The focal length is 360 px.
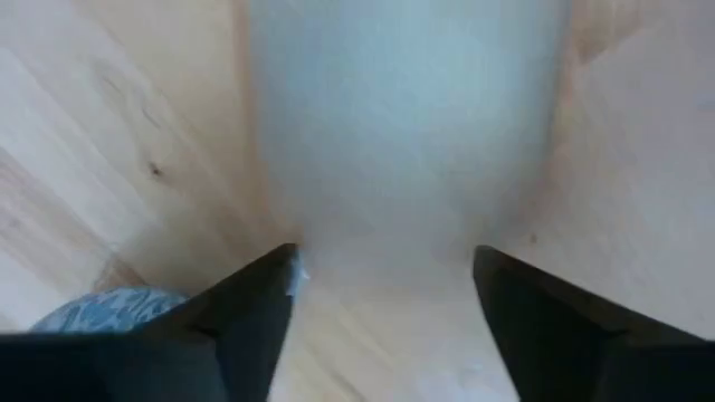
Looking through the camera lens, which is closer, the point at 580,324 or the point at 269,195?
the point at 580,324

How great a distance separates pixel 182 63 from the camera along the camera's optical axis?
9.3 centimetres

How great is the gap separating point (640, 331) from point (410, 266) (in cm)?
6.1

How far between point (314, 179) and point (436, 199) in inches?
1.41

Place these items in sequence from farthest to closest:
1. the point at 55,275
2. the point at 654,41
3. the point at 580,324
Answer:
the point at 55,275 > the point at 654,41 > the point at 580,324

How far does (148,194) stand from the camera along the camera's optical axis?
10.5cm

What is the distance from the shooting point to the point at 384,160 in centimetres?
10.2

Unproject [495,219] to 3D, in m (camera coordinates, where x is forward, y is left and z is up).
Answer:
(0.108, -0.041, -0.005)

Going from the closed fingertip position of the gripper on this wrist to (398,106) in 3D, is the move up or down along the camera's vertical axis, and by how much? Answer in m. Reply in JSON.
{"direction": "up", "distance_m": 0.044}

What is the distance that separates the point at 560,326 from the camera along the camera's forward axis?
70mm

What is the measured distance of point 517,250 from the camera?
11.2 centimetres

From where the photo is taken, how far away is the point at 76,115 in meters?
0.098

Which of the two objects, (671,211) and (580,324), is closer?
(580,324)

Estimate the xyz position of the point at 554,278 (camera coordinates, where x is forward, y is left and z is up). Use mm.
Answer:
(83, -45, -18)

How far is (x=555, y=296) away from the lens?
73 millimetres

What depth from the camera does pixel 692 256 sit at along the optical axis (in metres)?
0.113

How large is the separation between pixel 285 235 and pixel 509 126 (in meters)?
0.071

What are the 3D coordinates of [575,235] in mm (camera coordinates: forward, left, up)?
(110, -67, -10)

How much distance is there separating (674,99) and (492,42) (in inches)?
2.08

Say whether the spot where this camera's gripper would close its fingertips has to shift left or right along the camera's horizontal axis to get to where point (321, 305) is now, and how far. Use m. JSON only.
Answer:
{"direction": "left", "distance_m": 0.022}

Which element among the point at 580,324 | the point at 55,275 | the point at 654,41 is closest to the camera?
the point at 580,324

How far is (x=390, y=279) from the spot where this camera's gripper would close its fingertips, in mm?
9

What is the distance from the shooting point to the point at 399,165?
0.103 meters

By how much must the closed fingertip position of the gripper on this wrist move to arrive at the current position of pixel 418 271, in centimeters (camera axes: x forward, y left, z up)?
(0.5, -0.9, -0.4)

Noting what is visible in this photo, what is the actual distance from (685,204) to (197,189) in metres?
0.144

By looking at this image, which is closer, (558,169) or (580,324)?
(580,324)
